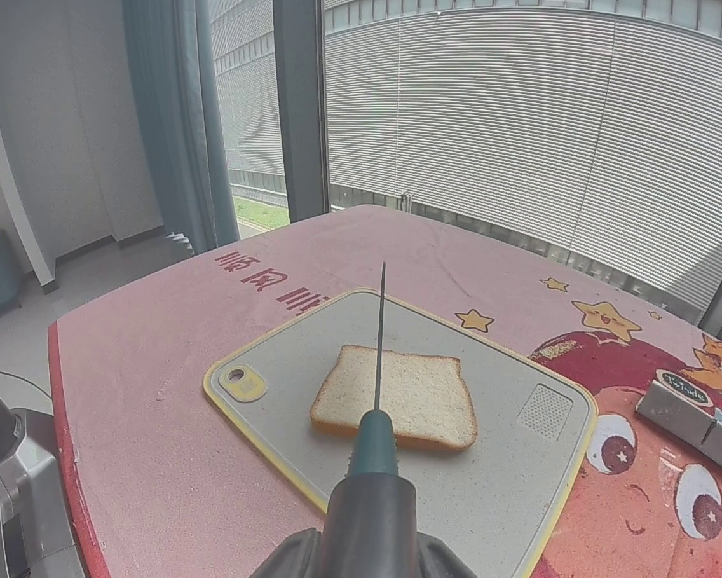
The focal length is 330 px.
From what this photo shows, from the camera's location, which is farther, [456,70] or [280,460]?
[456,70]

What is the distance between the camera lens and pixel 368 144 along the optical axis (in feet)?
3.751

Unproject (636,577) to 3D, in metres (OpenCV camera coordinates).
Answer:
(0.151, 0.143, 0.098)

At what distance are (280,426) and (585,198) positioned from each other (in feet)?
2.672

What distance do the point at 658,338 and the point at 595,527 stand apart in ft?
0.883

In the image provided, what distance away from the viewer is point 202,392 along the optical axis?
22.8 centimetres

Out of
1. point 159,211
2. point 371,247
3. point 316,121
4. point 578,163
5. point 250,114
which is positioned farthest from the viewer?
point 159,211

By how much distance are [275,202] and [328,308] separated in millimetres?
1474

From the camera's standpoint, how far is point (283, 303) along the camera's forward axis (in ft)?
1.109

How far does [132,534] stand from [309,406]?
0.449 ft

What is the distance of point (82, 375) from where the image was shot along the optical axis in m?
0.244

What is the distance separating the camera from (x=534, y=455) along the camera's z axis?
0.568 feet

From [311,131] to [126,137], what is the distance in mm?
2042

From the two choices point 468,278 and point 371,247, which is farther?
point 371,247

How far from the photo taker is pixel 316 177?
129.8cm

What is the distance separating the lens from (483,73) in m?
0.768

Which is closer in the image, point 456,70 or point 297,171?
point 456,70

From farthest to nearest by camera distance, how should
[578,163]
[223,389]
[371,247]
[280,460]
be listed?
[578,163] > [371,247] > [223,389] > [280,460]

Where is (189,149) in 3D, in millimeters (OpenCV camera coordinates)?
(-857, -741, 1567)

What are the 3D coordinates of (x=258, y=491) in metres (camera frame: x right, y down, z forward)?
(-0.060, 0.112, 0.159)

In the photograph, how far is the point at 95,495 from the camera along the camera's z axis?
0.146 m

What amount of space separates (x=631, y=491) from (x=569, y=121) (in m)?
0.785

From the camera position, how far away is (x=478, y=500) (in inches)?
5.89
